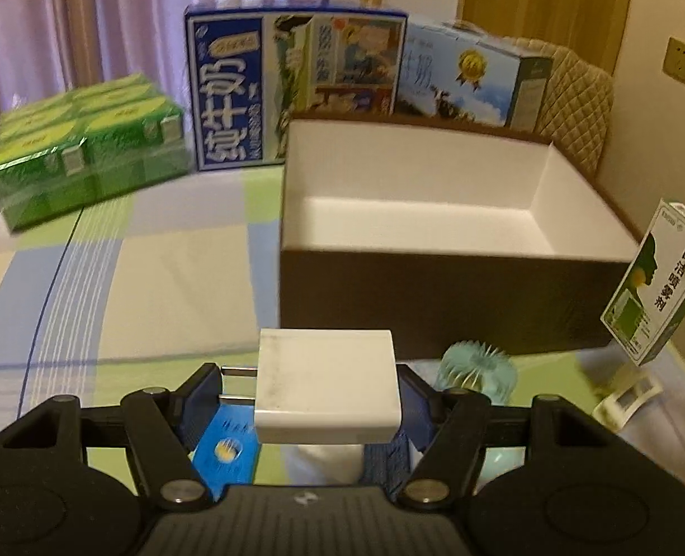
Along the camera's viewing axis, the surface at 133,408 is 8 cm out.
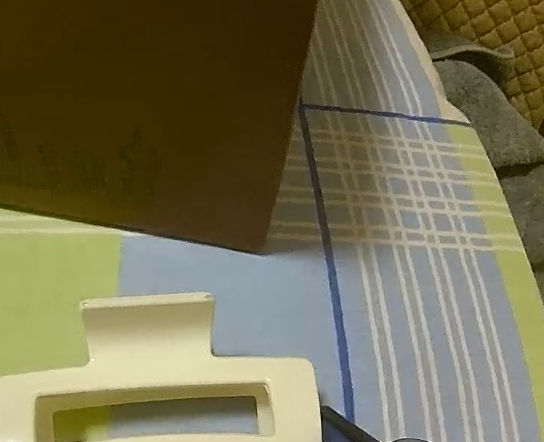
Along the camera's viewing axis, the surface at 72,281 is 18 cm out.
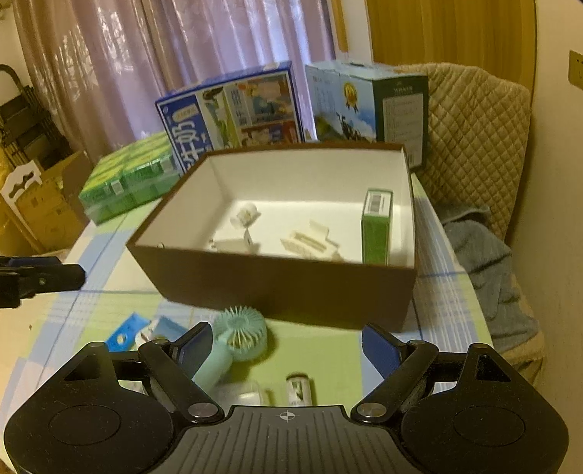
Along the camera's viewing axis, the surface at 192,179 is 46 cm out.
